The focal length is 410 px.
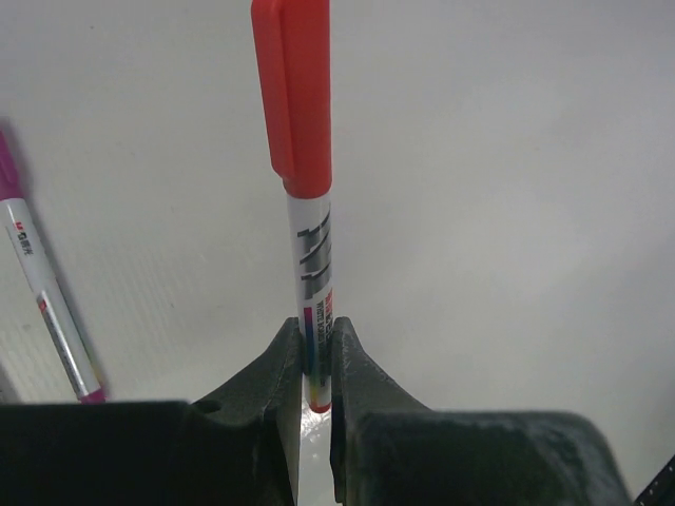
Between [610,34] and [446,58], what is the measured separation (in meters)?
0.203

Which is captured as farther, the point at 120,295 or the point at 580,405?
the point at 580,405

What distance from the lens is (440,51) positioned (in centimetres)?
29.3

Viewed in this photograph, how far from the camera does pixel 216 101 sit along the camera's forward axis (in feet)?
0.738

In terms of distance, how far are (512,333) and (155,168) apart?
25.7 centimetres

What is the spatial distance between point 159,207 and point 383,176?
13.4 centimetres

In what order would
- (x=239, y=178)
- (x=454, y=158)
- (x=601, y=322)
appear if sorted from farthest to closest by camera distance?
(x=601, y=322) > (x=454, y=158) > (x=239, y=178)

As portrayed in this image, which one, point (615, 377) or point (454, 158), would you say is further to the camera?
point (615, 377)

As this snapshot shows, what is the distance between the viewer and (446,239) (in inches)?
11.01

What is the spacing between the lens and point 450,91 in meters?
0.293

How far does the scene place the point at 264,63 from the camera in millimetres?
71

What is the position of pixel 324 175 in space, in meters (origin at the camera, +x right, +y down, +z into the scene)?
(-0.004, -0.017, 0.088)

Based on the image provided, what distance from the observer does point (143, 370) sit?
0.199 meters

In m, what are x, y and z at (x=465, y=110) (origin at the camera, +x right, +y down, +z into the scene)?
(0.089, -0.107, 0.297)

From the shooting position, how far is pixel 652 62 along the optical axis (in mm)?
401

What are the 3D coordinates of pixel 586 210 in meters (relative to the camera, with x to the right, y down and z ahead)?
(0.206, -0.039, 0.343)

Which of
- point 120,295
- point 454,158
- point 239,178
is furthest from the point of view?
point 454,158

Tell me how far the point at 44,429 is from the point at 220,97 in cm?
22.2

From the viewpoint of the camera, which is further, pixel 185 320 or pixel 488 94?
pixel 488 94

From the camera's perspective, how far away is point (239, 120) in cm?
22.9

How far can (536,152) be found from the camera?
1.061 feet

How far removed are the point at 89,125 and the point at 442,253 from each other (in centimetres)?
21.6

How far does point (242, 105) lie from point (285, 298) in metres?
0.111
